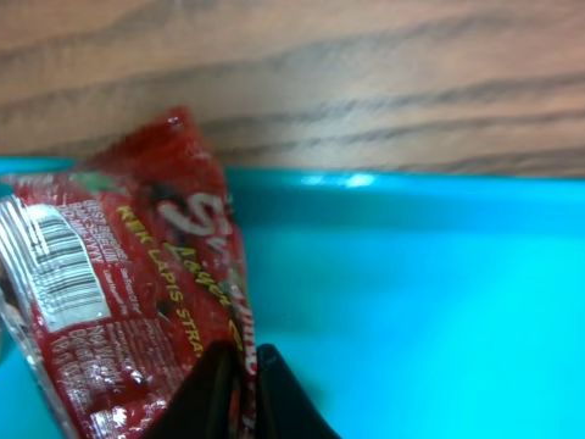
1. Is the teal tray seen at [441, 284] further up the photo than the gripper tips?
yes
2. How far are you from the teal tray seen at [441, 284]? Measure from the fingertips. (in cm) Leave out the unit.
6.4
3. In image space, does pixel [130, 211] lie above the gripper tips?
yes
